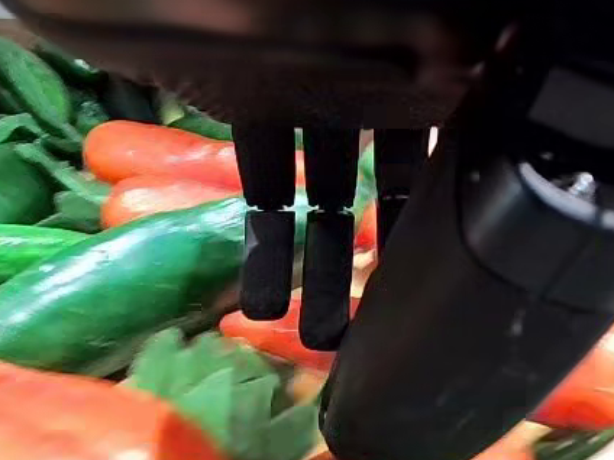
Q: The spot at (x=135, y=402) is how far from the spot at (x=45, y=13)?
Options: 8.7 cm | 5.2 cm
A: 8.7 cm
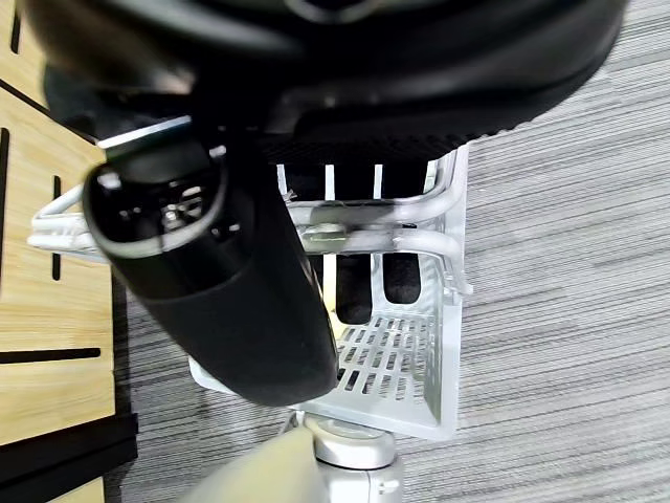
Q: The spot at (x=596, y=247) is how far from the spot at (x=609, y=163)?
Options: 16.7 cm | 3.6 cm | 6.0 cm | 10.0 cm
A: 16.7 cm
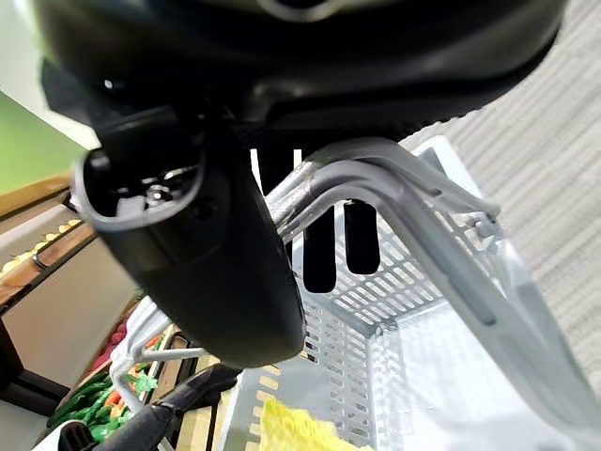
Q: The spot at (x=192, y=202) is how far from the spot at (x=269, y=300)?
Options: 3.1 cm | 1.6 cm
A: 3.1 cm
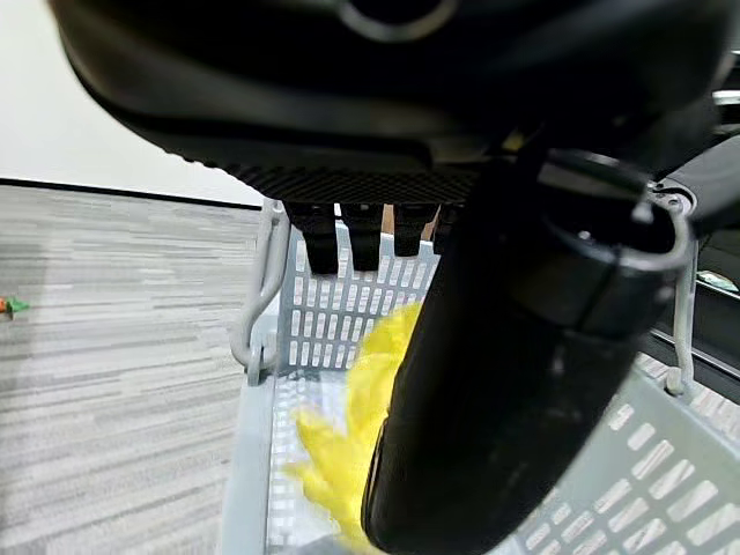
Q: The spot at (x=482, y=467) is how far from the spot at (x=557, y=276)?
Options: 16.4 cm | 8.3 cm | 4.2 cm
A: 4.2 cm
